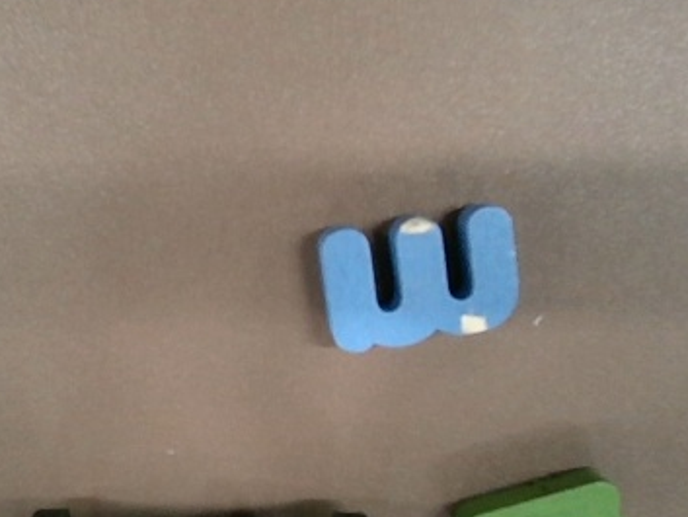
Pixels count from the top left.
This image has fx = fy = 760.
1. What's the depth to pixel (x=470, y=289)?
0.147 meters
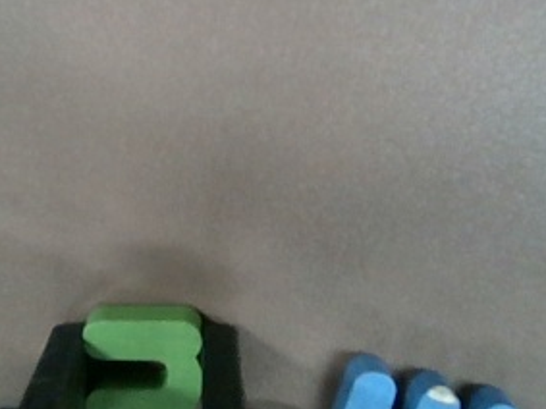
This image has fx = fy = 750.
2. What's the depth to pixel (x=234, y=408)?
0.132 meters
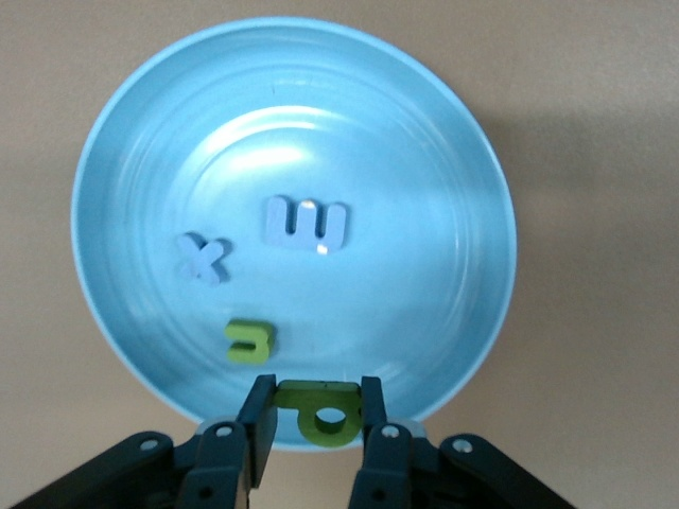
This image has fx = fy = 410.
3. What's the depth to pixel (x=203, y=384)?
0.221 meters
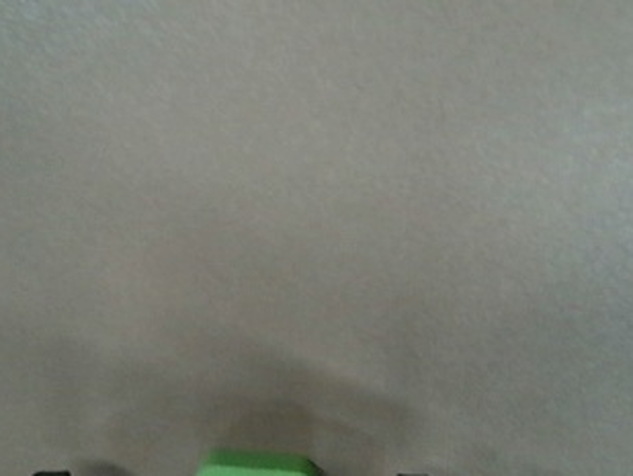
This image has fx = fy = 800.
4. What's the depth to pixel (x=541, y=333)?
0.159 meters
